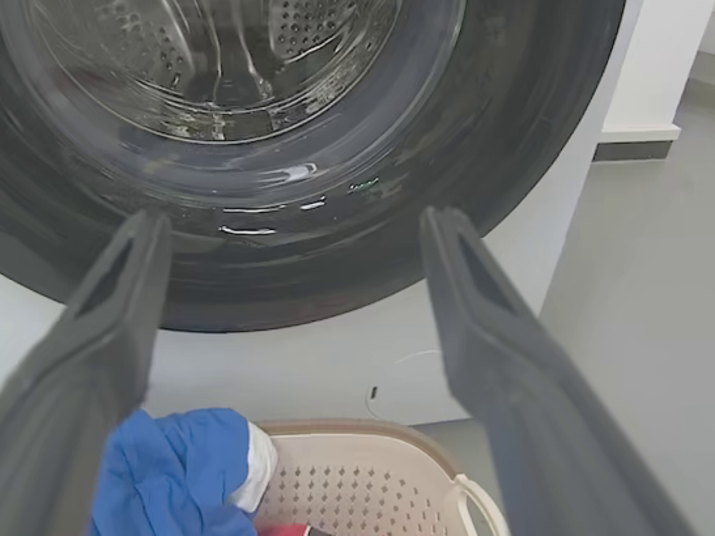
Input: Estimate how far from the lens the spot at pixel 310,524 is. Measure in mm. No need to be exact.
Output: Roughly 612 mm from the viewpoint.
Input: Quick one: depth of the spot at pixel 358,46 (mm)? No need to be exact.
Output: 475 mm, roughly.
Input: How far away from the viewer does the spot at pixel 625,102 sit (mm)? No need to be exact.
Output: It's roughly 1271 mm from the lens.
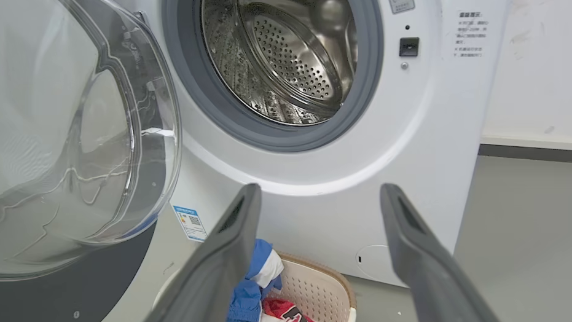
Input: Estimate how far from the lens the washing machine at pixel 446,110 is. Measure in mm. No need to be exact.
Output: Roughly 364 mm from the viewpoint.
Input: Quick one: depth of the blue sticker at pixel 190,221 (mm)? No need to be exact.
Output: 742 mm, roughly.
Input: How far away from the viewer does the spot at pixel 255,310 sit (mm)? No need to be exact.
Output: It's roughly 504 mm from the lens.
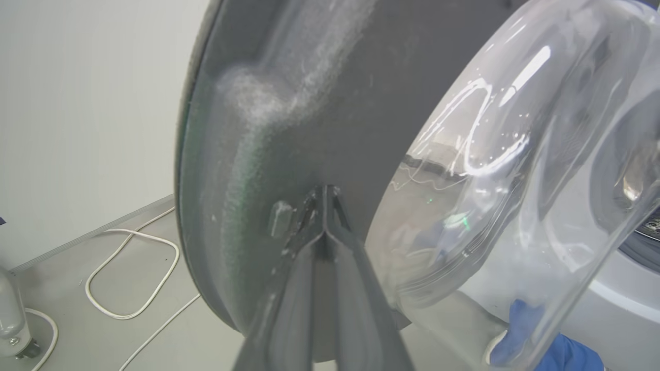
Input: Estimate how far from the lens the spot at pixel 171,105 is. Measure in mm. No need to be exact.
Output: Roughly 612 mm from the viewpoint.
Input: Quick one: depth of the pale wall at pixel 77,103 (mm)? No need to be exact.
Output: 495 mm, roughly.
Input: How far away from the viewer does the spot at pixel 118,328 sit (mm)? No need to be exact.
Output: It's roughly 528 mm from the lens.
